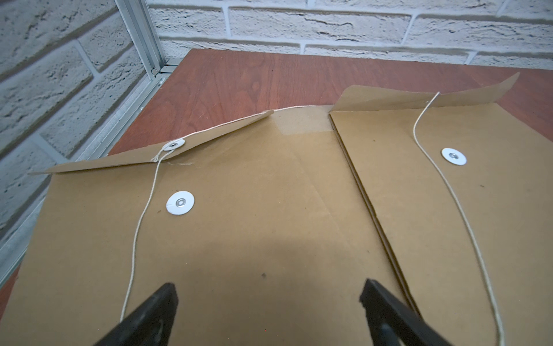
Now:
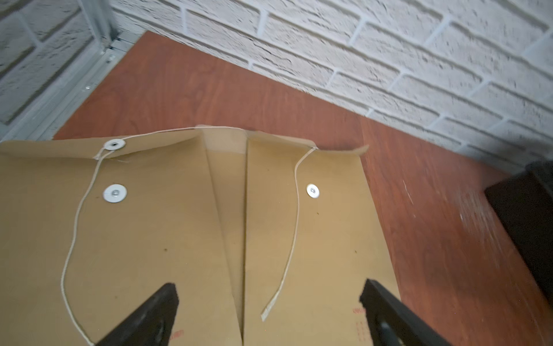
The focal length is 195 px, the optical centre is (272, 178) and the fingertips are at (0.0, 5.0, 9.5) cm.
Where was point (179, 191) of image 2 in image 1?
[262, 186]
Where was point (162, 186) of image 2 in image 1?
[238, 184]
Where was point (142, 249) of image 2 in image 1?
[228, 277]
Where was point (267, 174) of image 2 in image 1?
[375, 146]
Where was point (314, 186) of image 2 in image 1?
[453, 150]
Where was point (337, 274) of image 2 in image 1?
out of view
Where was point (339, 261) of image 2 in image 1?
out of view
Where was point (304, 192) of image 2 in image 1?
[441, 160]
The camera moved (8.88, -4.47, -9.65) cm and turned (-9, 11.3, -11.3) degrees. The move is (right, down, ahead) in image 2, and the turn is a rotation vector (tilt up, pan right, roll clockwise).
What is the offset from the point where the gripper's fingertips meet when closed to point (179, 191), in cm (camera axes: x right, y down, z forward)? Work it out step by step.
Same point in image 1: (262, 186)
Lens distortion: small
Without the rotation = (262, 186) rotated by (9, -11.3, 11.3) degrees = (224, 149)
Disparity in x = 224 - 179 = 45 px
Pixels from centre = 224 - 272 = -48 px
Depth = (focal length * move right - pixels from centre * move ahead) / disparity = (195 * 8.88 - (-48) * (-9.65)) / 45 = (1731.6 - 463.2) / 45 = 1268.4 / 45 = 28.2 cm
Right of the camera: about -13.4 cm
Down from the camera: about 1.7 cm
From the fingertips = (right, down, depth) - fingertips = (-13.4, 1.7, 28.2) - (0.0, 5.0, 9.5) = (-13.4, -3.3, 18.7) cm
Would closing now pinch that exact spot? no
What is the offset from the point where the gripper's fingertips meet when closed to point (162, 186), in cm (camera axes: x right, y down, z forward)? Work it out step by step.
Same point in image 1: (238, 184)
Lens distortion: small
Without the rotation = (238, 184) rotated by (9, -11.3, 11.3) degrees = (199, 142)
Disparity in y = 142 - 186 = -44 px
Pixels from centre = 142 - 178 = -36 px
Depth = (focal length * move down - pixels from centre * move ahead) / disparity = (195 * (-4.47) - (-36) * (-9.65)) / (-44) = (-871.65 - 347.4) / (-44) = -1219.05 / (-44) = 27.7 cm
Right of the camera = (x - centre x) * depth / focal length = (162 - 272) * 27.7 / 195 = -15.6 cm
Down from the camera = (y - centre y) * depth / focal length = (186 - 178) * 27.7 / 195 = 1.1 cm
From the fingertips = (right, down, depth) - fingertips = (-15.6, 1.1, 27.7) - (0.0, 5.0, 9.5) = (-15.6, -3.9, 18.2) cm
Would closing now pinch that exact spot? no
